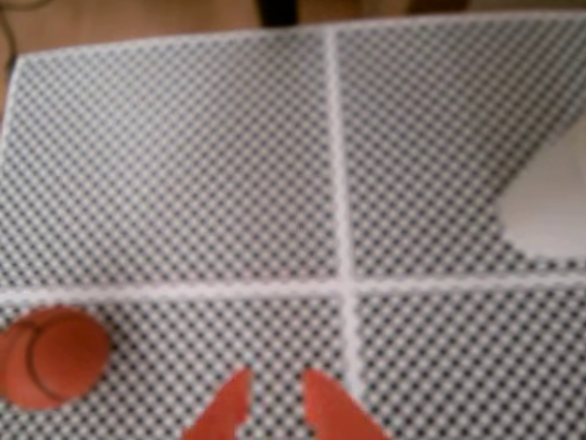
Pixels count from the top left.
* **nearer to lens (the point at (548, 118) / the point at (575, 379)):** the point at (575, 379)
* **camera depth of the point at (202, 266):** 22cm
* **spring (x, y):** spring not found
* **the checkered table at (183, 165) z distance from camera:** 23cm
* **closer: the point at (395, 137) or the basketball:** the basketball
